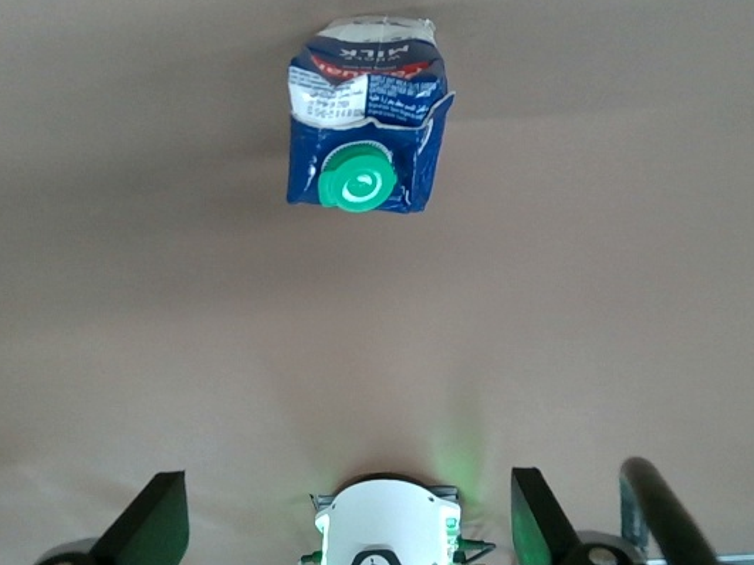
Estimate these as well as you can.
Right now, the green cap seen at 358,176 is 13.3 cm from the gripper tips.
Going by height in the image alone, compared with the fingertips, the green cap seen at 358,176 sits higher.
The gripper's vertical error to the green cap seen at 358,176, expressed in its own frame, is 9.5 cm up.
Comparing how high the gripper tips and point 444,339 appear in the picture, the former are lower.
